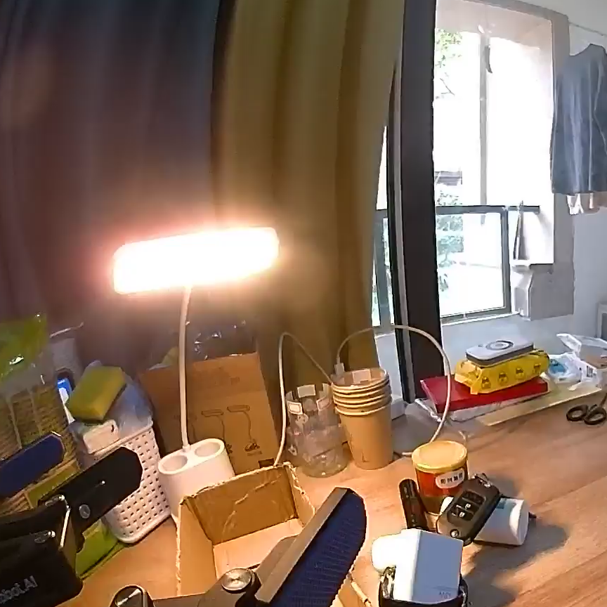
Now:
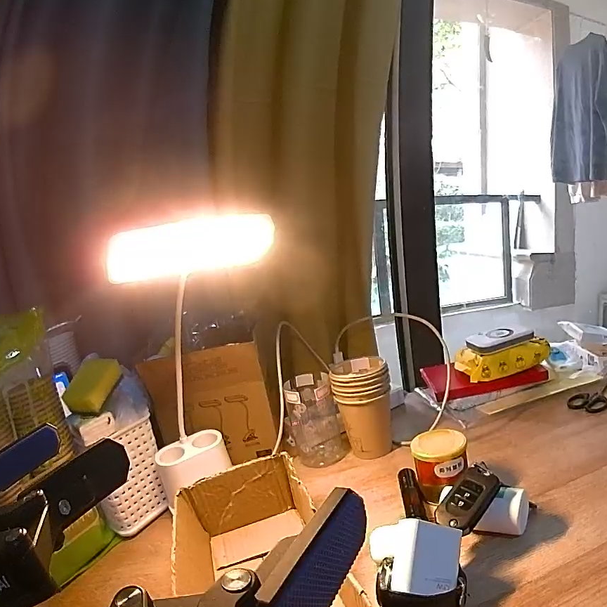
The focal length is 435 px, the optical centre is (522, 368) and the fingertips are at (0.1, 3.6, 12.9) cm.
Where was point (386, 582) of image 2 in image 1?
[388, 590]
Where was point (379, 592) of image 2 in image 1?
[382, 601]
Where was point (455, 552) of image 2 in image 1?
[457, 561]
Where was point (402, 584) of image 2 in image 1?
[404, 592]
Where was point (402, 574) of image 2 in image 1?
[405, 583]
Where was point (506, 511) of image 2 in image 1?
[506, 522]
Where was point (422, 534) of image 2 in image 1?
[423, 543]
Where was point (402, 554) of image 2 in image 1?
[404, 563]
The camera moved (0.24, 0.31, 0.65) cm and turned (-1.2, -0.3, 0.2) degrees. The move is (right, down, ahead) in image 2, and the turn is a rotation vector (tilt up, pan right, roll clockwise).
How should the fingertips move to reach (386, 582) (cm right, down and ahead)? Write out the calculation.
In image 1: (388, 590)
Lens distortion: too large to triangulate
Estimated depth: about 27.4 cm
Right of the camera: about -9.8 cm
Down from the camera: about 15.3 cm
Offset = (right, down, depth) - fingertips = (-9.8, 15.3, 27.4) - (0.1, 3.6, 12.9) = (-9.9, 11.7, 14.5) cm
Between the fingers? no
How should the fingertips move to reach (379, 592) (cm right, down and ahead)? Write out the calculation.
In image 1: (382, 601)
Lens distortion: too large to triangulate
Estimated depth: about 27.0 cm
Right of the camera: about -10.3 cm
Down from the camera: about 16.1 cm
Offset = (right, down, depth) - fingertips = (-10.3, 16.1, 27.0) - (0.1, 3.6, 12.9) = (-10.4, 12.5, 14.1) cm
Between the fingers? no
